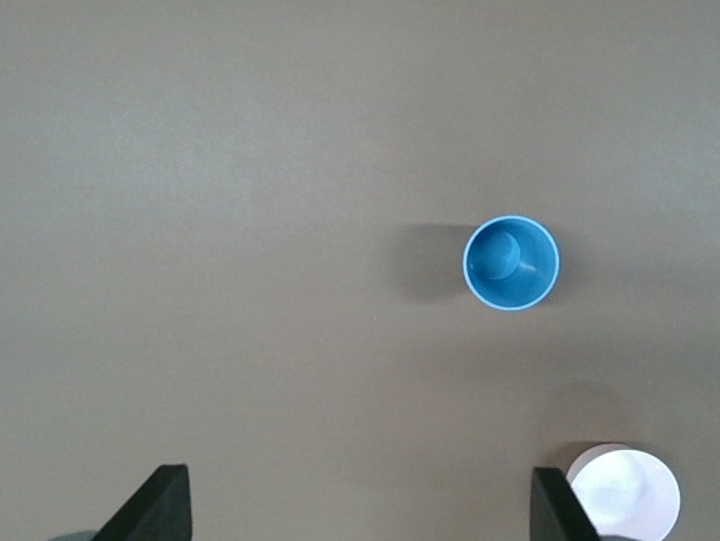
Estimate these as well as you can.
- How far back from the lens is the spot at (482, 264)?
- 59.4 cm
- Find the blue cup. Give the pixel, then the depth in centimeters.
- (512, 263), 58.7 cm
